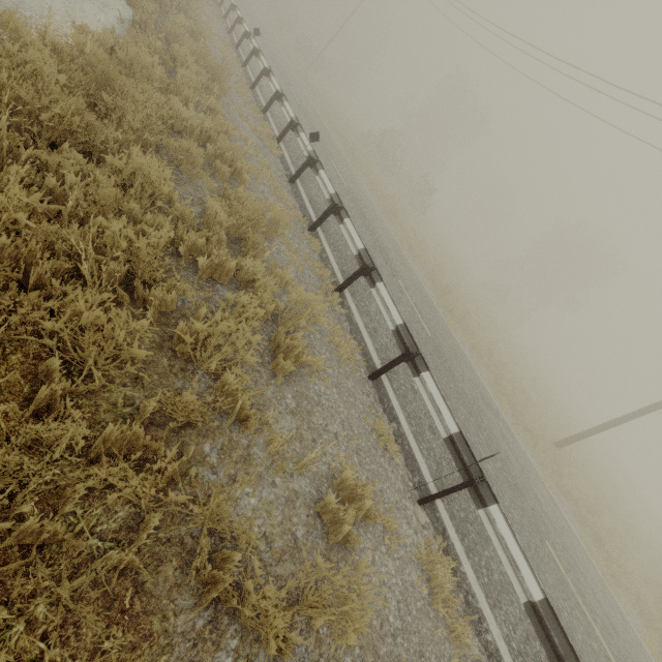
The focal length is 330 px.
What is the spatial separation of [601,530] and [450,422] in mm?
11177

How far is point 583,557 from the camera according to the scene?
828cm

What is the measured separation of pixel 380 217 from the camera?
15469mm

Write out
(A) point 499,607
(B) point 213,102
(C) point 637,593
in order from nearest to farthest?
(A) point 499,607 < (B) point 213,102 < (C) point 637,593

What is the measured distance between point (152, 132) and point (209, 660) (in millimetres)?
6486

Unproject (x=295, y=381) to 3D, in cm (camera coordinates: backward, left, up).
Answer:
(-430, 46, -65)

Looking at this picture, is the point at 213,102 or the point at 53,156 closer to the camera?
the point at 53,156

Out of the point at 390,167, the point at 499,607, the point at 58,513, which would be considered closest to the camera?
the point at 58,513

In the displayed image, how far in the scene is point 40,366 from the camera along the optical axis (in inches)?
98.4

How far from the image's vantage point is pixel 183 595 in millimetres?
2246

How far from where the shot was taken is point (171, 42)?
8508 mm

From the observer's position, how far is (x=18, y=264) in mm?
2635

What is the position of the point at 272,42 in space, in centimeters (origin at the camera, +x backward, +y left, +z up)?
(-2577, 455, 2242)

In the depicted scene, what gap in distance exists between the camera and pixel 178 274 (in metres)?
3.95

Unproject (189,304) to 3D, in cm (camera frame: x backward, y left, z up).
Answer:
(-378, 161, 30)

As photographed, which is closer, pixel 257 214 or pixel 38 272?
pixel 38 272

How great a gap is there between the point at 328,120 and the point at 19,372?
90.3 ft

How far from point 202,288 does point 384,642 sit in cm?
411

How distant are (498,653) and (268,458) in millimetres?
3709

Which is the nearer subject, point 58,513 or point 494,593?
point 58,513

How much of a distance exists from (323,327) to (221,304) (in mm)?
2224

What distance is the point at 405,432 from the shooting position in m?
5.36
